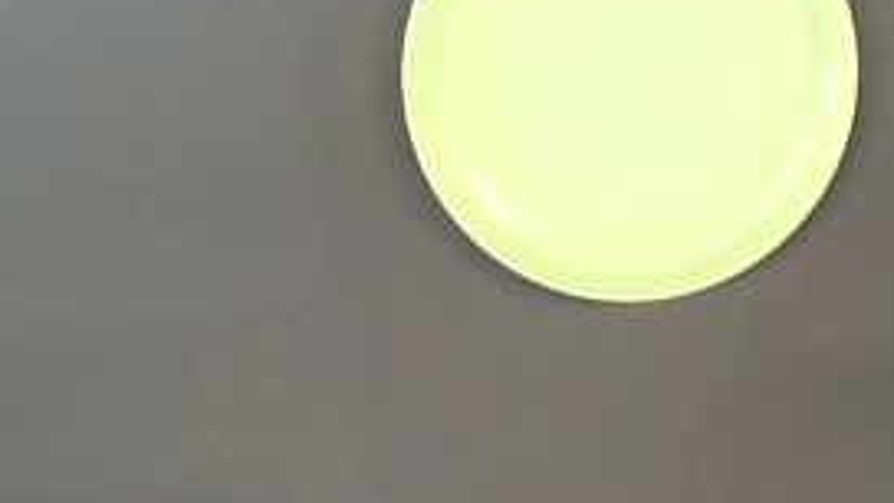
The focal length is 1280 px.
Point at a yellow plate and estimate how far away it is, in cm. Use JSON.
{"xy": [626, 41], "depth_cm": 52.4}
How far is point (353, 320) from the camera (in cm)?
55.3
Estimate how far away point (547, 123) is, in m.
0.531
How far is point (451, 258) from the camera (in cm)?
54.7
